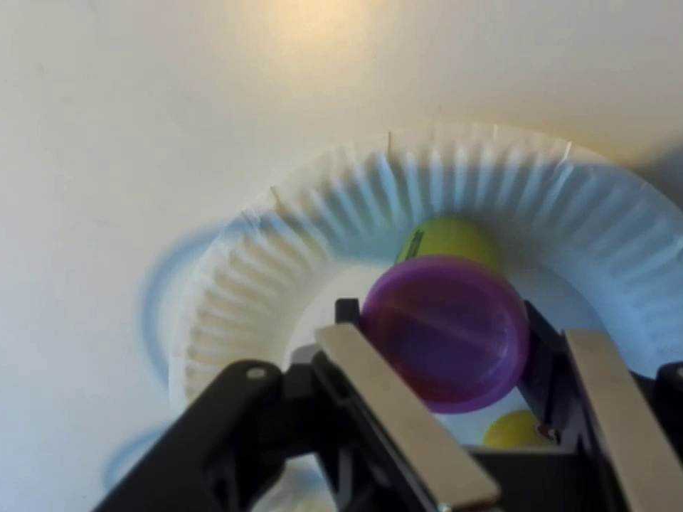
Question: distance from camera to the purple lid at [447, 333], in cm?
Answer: 14.9 cm.

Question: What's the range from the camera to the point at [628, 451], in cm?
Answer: 8.6 cm.

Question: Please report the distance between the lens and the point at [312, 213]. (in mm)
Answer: 188 mm.

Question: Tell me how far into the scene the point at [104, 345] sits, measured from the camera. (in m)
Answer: 0.236 m.

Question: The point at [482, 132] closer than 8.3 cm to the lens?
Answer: No.

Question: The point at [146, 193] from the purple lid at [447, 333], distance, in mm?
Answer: 135 mm.

